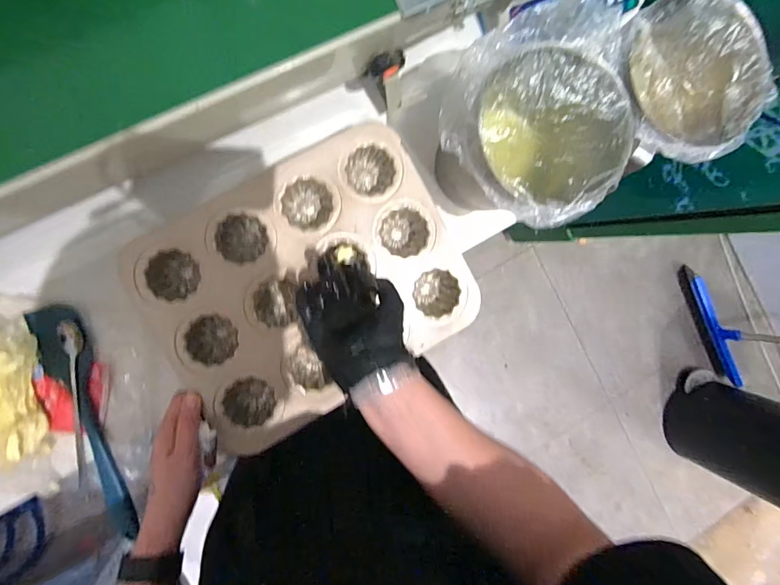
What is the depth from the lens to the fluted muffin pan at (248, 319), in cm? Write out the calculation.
Edge pixels: (170, 359), (437, 206)
Physical size across the line of sight ≈ 34.7 cm
Size in pixels = √((437 − 170)² + (359 − 206)²) = 308 px
Focal length ≈ 420 px
Distance from the camera = focal length × physical size / size in pixels = 420 × 34.7 / 308 = 47.3 cm
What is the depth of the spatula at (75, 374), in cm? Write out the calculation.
Edge pixels: (54, 304), (123, 536)
Physical size across the line of sight ≈ 26.2 cm
Size in pixels = √((123 − 54)² + (536 − 304)²) = 242 px
Distance from the camera = focal length × physical size / size in pixels = 420 × 26.2 / 242 = 45.5 cm
